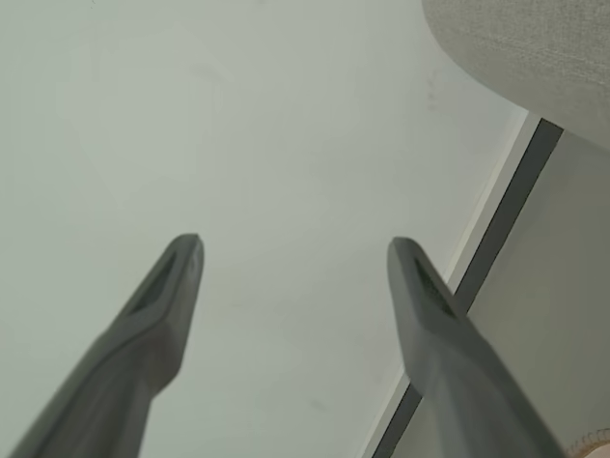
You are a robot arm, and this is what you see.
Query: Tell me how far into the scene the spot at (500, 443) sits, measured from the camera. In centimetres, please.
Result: 6.1 centimetres.
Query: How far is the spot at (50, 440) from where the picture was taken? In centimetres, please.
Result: 6.0 centimetres.
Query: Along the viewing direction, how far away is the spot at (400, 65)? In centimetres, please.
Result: 56.8 centimetres.
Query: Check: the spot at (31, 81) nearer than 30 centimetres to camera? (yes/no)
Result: No.
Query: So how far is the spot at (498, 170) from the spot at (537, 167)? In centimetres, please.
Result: 5.9 centimetres.
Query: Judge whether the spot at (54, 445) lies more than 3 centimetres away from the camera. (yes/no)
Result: Yes.
